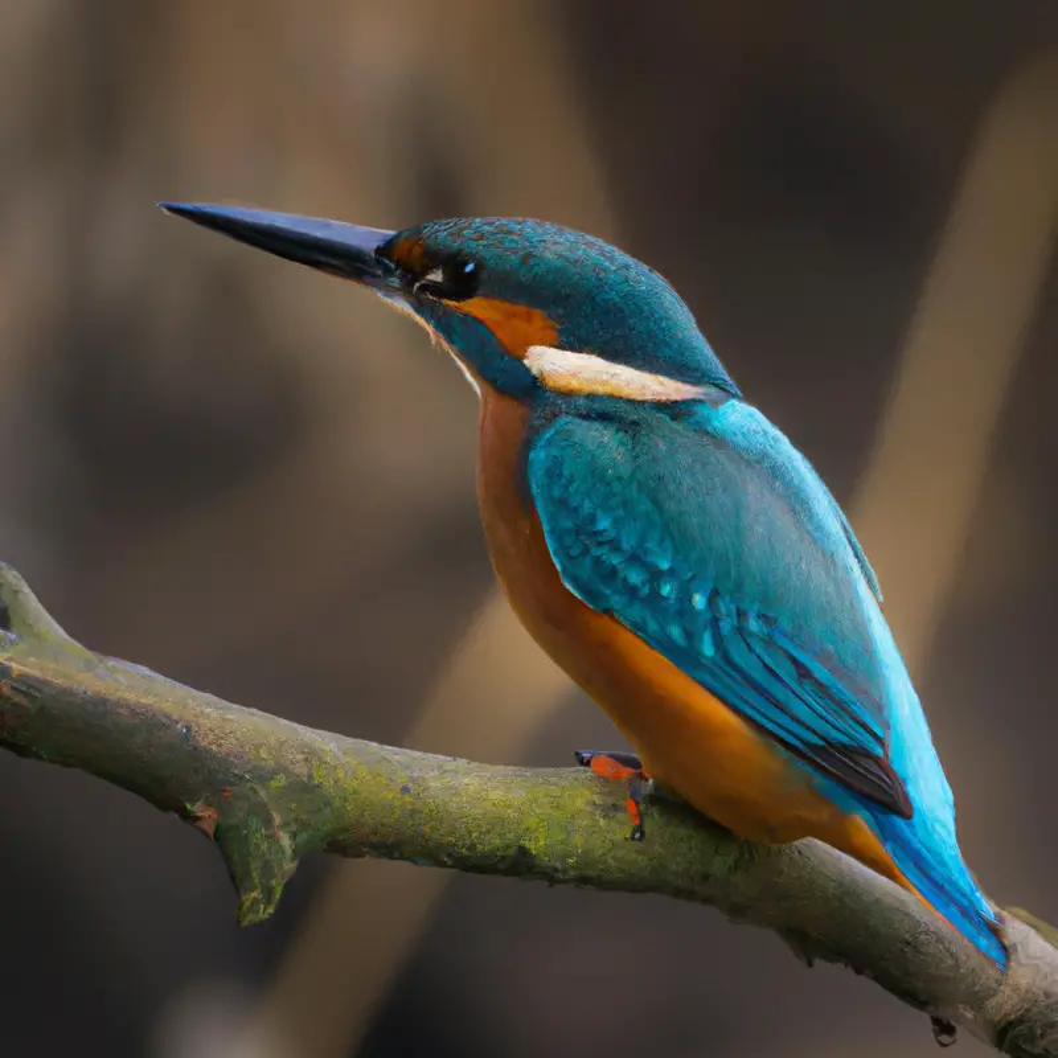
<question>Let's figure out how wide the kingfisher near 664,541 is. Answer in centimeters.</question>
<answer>4.6 centimeters</answer>
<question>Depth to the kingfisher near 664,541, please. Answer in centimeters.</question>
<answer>27.3 centimeters</answer>
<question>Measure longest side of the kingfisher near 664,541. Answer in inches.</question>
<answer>6.0 inches</answer>
